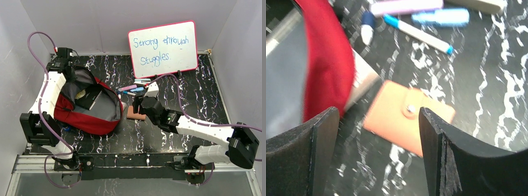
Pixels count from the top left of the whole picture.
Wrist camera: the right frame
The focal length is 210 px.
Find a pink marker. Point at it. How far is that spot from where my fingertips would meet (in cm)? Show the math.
Where the fingertips would meet: at (377, 112), depth ≈ 14.9 cm
Pink marker: at (406, 4), depth ≈ 33.3 cm
Ahead = object depth − fingertip depth = 33.3 − 14.9 = 18.4 cm
Right of the fingertips ≈ 3.7 cm
Down from the fingertips ≈ -15.0 cm
Total distance = √(ahead² + right² + down²) = √(18.4² + 3.7² + (-15.0)²) = 24.0 cm
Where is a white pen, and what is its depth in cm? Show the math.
Pixel: (420, 35)
Edge pixels: (383, 16), (452, 51)
Span in the image = √((452 − 383)² + (51 − 16)²) = 77 px
Real span ≈ 12.5 cm
Depth = focal length × real span / span in the image = 210 × 12.5 / 77 = 34.1 cm
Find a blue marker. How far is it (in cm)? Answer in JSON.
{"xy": [439, 17], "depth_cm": 31.8}
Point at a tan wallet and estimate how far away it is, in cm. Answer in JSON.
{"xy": [408, 115], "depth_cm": 27.7}
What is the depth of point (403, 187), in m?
0.277
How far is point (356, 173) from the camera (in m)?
0.296
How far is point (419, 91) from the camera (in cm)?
28.8
